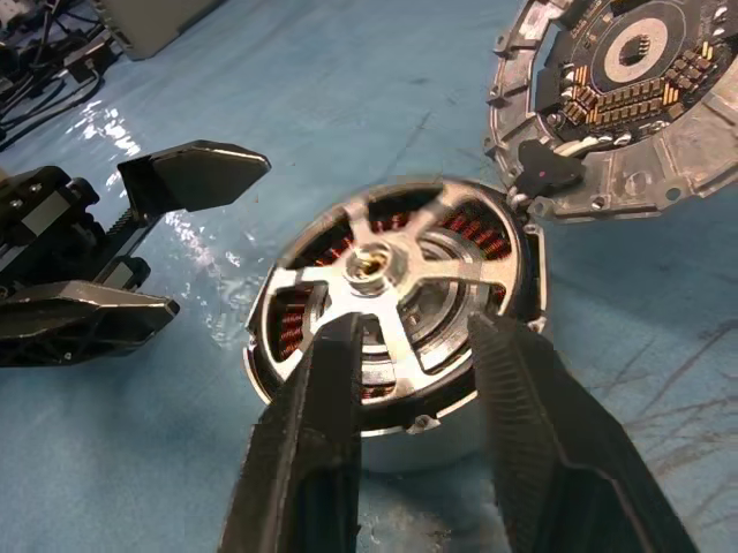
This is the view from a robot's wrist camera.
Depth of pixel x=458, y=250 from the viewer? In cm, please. 12.6 centimetres.
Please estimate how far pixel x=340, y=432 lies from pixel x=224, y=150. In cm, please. I get 14.8 centimetres.
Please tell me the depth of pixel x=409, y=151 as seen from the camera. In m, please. Pixel x=409, y=151 sits about 0.238 metres away.
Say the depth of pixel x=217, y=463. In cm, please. Maybe 15.9 centimetres.
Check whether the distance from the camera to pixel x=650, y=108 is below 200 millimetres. yep
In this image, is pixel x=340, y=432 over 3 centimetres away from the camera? yep
